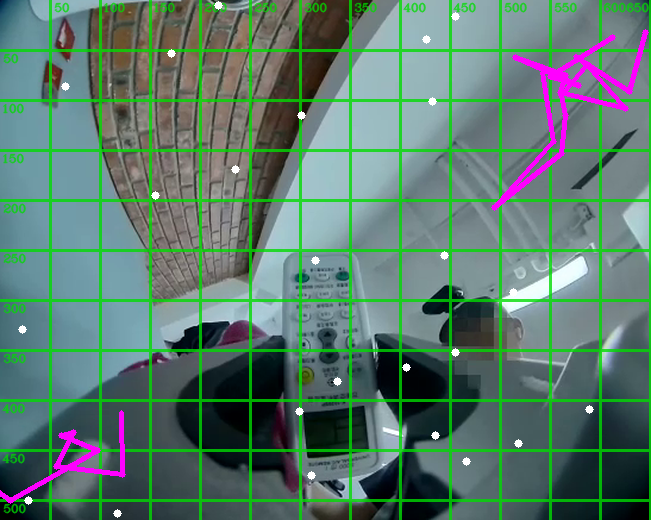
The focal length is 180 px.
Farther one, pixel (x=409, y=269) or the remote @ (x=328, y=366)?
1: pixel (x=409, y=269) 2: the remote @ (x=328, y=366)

1: pixel (x=409, y=269)

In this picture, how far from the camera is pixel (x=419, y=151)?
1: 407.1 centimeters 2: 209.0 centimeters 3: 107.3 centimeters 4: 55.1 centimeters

3: 107.3 centimeters

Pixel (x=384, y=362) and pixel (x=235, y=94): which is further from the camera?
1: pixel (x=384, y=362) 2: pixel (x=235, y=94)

2: pixel (x=235, y=94)

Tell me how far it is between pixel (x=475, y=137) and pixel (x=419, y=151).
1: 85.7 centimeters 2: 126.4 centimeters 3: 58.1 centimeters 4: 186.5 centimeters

1: 85.7 centimeters

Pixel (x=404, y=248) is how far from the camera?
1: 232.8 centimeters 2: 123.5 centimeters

1: 232.8 centimeters

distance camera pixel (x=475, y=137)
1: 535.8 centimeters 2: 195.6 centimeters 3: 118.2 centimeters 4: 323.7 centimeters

3: 118.2 centimeters

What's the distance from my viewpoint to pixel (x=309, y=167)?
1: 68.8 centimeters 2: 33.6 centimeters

1: 68.8 centimeters

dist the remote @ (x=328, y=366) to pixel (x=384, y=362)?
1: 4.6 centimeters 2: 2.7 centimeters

2: 2.7 centimeters

